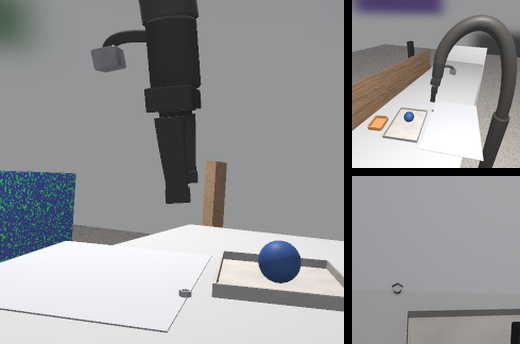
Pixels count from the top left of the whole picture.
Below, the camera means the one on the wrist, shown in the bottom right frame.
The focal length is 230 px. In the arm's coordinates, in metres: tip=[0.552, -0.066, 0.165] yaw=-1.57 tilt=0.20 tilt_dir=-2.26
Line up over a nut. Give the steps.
Nut: at (397, 293)
Where the gripper would land: (416, 279)
Error right in the image ≈ -0.022 m
Error up in the image ≈ -0.015 m
Image right, in the arm's axes = (cos(yaw), sin(yaw)) = (cos(-1.57), sin(-1.57)) = (0.001, -1.000)
Image up, in the arm's axes = (-sin(yaw), cos(yaw)) = (1.000, 0.001)
Move = error right × image right + error up × image up = -0.022 × (0.001, -1.000) + (-0.015) × (1.000, 0.001) = (-0.015, 0.022) m
New position = tip + move = (0.552, -0.066) + (-0.015, 0.022) = (0.537, -0.044) m
Length of the move = √((-0.015)² + 0.022²) = 0.027 m
Lined up already (within 0.02 m)? 0.027 ≥ 0.02, so no
